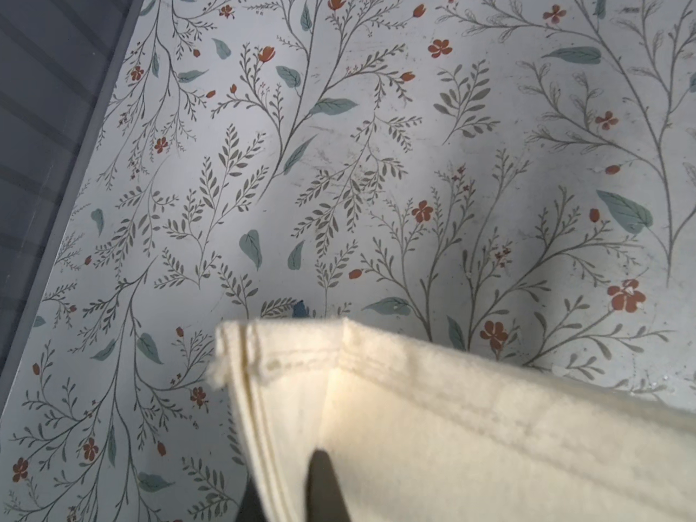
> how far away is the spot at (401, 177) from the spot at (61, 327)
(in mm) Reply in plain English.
The Euclidean distance from the spot at (61, 327) to the spot at (401, 177) measures 324 mm.
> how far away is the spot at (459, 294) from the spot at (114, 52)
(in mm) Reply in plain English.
The Euclidean distance from the spot at (114, 52) to the spot at (459, 294) measures 447 mm.
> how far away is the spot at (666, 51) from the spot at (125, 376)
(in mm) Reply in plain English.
The Euclidean distance from the spot at (125, 376) to the spot at (666, 51) measures 449 mm.
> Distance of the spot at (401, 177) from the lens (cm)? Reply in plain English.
The spot at (401, 177) is at a depth of 28.6 cm.
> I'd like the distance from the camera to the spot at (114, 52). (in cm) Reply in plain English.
The spot at (114, 52) sits 39.0 cm from the camera.
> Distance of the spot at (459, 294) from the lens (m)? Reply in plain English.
Along the camera's viewing axis, the spot at (459, 294) is 0.261 m out.
